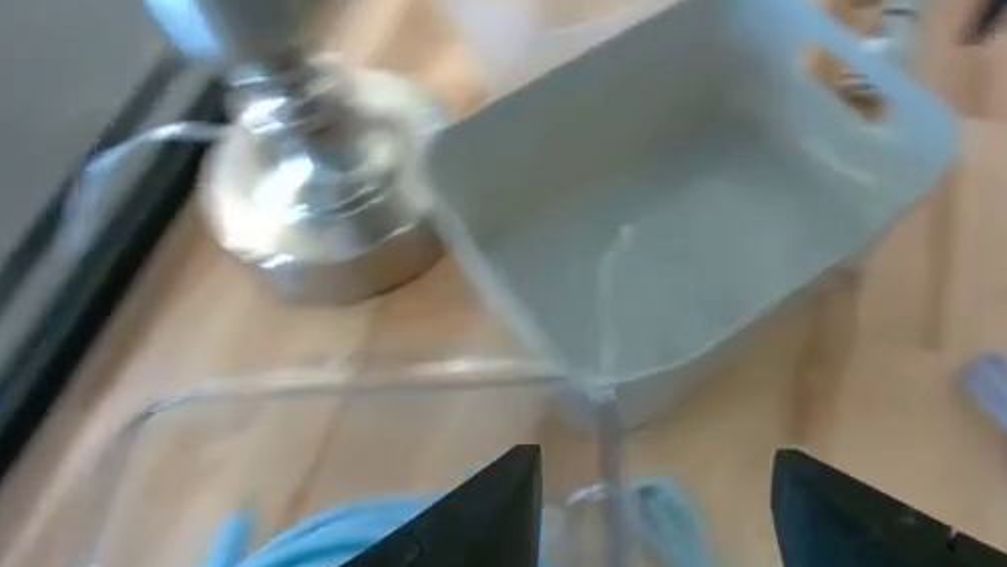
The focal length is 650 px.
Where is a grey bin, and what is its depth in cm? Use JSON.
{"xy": [670, 181], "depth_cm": 35.0}
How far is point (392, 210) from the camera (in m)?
0.314
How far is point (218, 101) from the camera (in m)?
0.370
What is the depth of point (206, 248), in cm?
34.8
